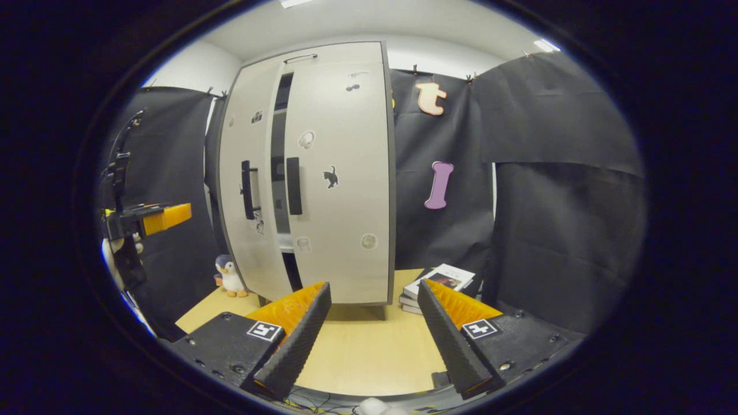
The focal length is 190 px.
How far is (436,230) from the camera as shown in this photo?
100.3cm

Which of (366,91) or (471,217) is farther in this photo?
(471,217)

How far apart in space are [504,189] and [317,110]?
2.979ft

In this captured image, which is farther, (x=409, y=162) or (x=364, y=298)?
(x=409, y=162)

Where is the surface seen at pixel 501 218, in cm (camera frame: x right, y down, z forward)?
(70.2, 3.7, 80.4)

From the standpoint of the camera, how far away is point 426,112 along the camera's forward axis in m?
0.851

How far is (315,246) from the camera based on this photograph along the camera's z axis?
1.370ft

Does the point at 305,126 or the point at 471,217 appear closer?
the point at 305,126

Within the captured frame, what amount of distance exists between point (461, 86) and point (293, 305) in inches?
52.94

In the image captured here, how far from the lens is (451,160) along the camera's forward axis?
2.988ft

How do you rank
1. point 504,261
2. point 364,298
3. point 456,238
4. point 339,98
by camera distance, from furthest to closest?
1. point 456,238
2. point 504,261
3. point 364,298
4. point 339,98

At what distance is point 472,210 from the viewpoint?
0.956 metres

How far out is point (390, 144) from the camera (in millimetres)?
403

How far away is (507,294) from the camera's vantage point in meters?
0.677

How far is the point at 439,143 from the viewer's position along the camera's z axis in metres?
0.885

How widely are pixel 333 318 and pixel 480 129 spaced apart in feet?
4.292

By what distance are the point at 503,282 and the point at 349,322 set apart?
800 mm

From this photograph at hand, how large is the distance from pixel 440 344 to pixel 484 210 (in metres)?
1.082

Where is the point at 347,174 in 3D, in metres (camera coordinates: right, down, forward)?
(-0.048, -0.092, 0.394)

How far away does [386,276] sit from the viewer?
47.0cm

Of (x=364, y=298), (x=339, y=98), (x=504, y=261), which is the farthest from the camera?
(x=504, y=261)

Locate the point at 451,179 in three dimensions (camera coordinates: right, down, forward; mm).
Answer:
(451, -202, 930)

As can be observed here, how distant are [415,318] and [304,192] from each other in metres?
0.596
